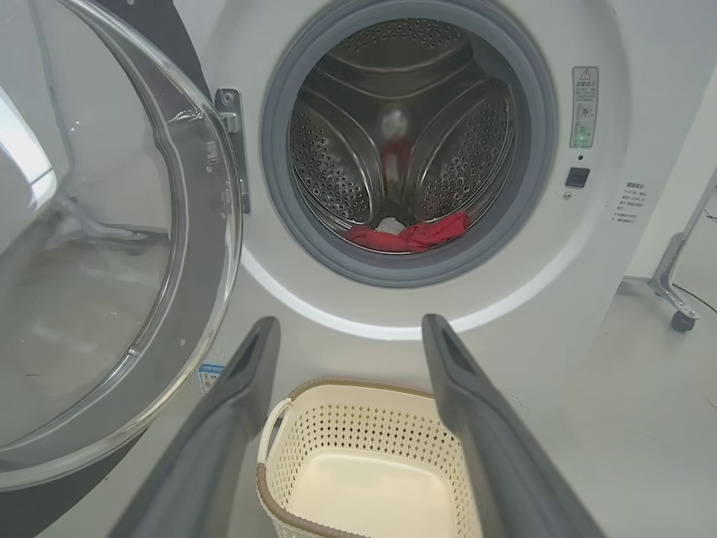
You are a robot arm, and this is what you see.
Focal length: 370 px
* **pixel [340, 512] z-depth:** 46.0 centimeters
* **pixel [354, 351] z-depth:** 52.5 centimeters
* **pixel [266, 152] z-depth:** 41.6 centimeters
* **pixel [233, 329] z-depth:** 50.6 centimeters
* **pixel [278, 112] z-depth:** 39.3 centimeters
* **pixel [277, 118] z-depth:** 39.6 centimeters
* **lens-to-pixel [667, 405] distance:** 79.0 centimeters
